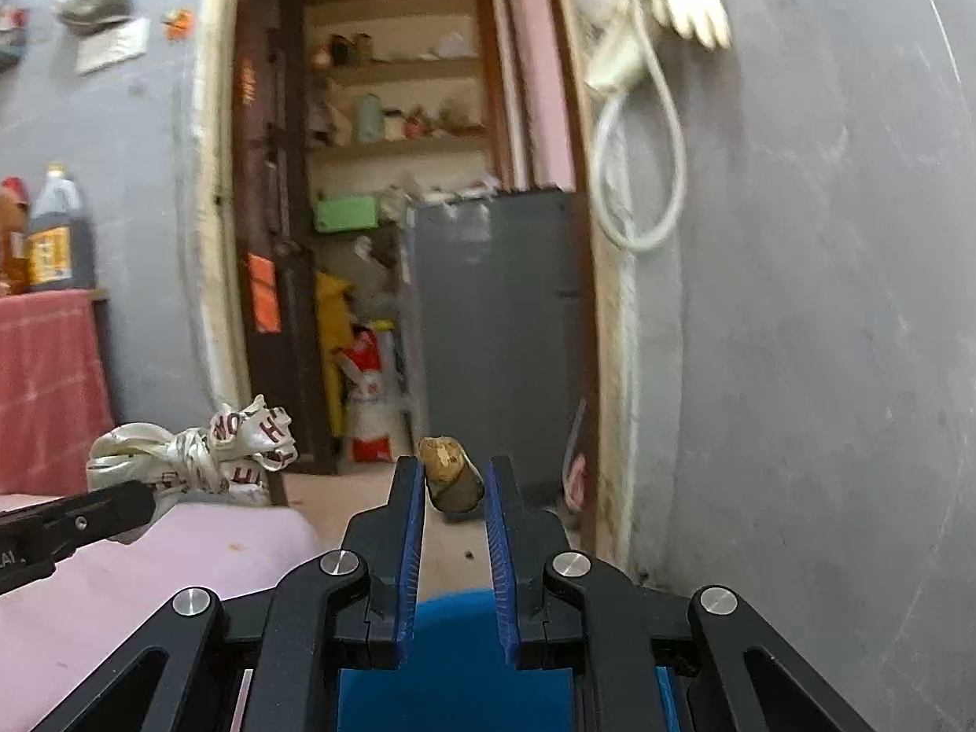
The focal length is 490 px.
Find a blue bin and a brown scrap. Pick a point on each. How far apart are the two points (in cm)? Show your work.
Blue bin: pixel (451, 724), depth ≈ 39.0 cm
Brown scrap: pixel (447, 473), depth ≈ 11.7 cm
Gap in the image plane ≈ 36.2 cm
Depth gap = 39.0 - 11.7 = 27.3 cm
Straight-line distance = √(gap in the image plane² + depth gap²) = √(36.2² + 27.3²) = 45.3 cm
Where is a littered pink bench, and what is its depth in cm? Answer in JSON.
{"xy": [82, 616], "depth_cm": 22.0}
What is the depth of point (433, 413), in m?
1.202
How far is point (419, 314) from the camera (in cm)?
115.6
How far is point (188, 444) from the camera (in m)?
0.167
